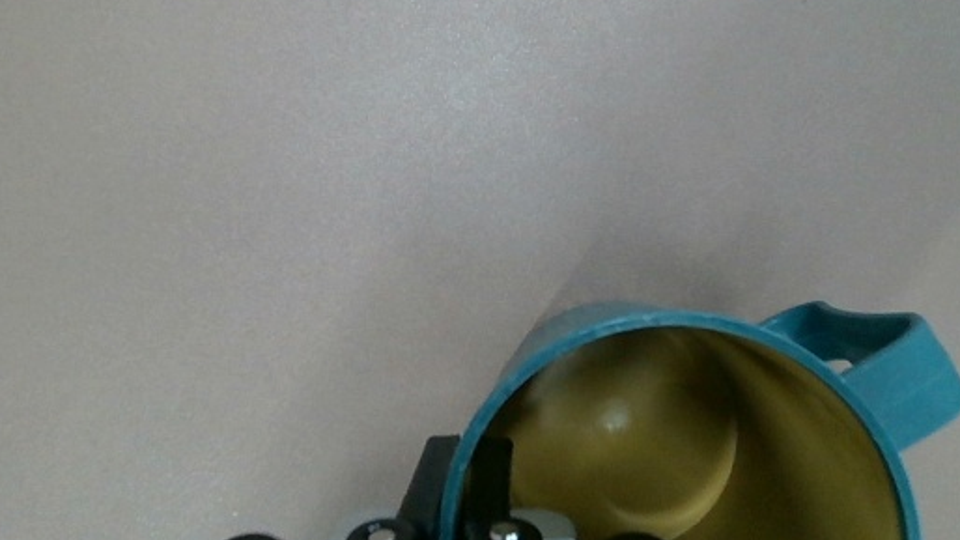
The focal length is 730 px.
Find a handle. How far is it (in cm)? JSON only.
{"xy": [904, 378], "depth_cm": 14.5}
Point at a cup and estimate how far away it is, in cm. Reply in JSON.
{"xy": [734, 440], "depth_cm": 19.8}
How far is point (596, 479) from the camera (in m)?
0.20
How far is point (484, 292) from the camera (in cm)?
21.8
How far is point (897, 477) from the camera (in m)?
0.13
